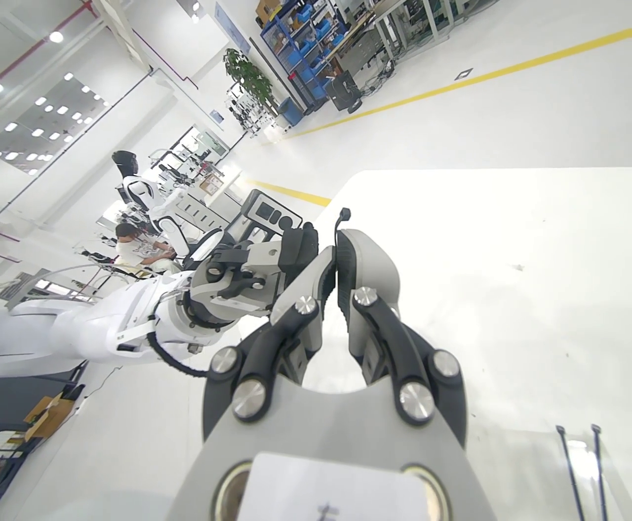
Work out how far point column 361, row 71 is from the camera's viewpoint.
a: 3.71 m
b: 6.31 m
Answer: a: 3.71 m
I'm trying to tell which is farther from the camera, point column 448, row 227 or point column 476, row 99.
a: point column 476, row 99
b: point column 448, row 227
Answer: a: point column 476, row 99
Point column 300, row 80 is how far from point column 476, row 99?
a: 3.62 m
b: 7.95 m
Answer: a: 3.62 m
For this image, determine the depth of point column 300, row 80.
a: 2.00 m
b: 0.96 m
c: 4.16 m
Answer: c: 4.16 m
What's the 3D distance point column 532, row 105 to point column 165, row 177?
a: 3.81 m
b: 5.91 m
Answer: b: 5.91 m
